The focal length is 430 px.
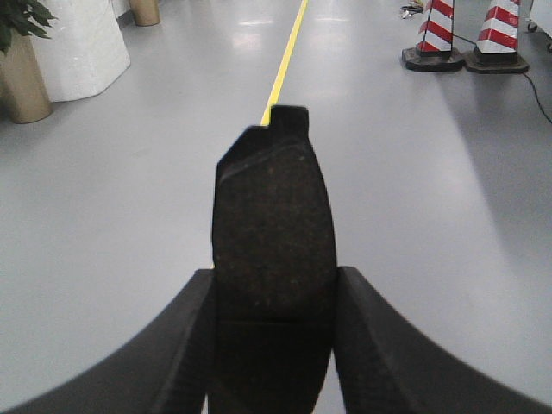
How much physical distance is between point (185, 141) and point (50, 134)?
85.5 centimetres

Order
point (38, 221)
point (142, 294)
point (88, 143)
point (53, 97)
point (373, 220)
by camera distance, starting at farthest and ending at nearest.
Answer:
point (53, 97) → point (88, 143) → point (38, 221) → point (373, 220) → point (142, 294)

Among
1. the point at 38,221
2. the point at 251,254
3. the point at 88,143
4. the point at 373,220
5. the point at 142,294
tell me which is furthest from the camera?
the point at 88,143

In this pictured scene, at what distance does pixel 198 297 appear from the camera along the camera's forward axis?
0.369 ft

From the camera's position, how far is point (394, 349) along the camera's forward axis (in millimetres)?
86

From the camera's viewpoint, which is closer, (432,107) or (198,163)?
(198,163)

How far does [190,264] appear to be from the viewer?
154.8cm

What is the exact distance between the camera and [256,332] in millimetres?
127

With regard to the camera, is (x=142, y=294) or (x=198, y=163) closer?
(x=142, y=294)

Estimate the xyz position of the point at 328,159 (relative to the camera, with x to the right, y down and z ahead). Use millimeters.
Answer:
(259, -168, 2075)

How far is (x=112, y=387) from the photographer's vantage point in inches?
2.96

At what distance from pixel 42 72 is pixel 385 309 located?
10.199ft

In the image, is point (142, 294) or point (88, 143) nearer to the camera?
point (142, 294)

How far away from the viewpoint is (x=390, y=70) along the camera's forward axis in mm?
2934

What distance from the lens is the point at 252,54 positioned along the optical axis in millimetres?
3361

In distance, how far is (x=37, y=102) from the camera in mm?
2595

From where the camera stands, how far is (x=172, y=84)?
2994 mm

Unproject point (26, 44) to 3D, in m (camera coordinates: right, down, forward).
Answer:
(-1.419, -0.854, 2.450)

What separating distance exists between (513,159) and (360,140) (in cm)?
70.6

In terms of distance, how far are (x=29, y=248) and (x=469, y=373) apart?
190.8 cm

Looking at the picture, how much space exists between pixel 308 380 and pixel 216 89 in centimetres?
284.0

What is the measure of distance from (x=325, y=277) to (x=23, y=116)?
115.63 inches

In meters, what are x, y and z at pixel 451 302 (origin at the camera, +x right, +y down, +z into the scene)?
(0.558, 0.344, 1.355)
